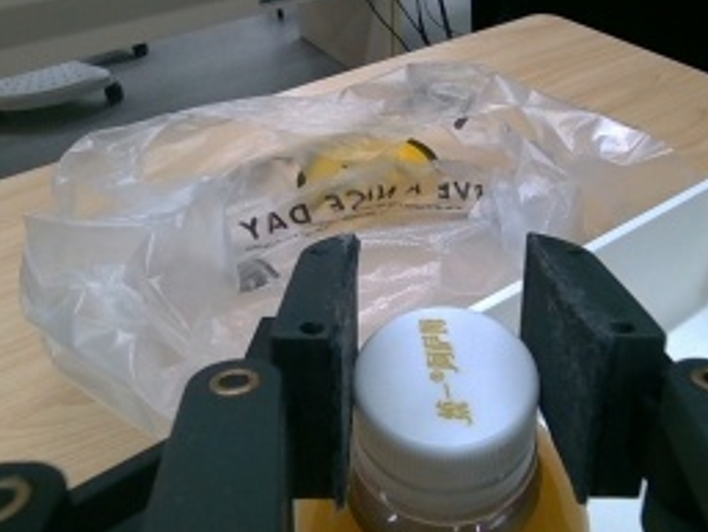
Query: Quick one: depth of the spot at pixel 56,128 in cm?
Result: About 173.4 centimetres
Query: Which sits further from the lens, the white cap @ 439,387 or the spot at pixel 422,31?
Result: The spot at pixel 422,31
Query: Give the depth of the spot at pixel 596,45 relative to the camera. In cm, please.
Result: About 57.5 centimetres
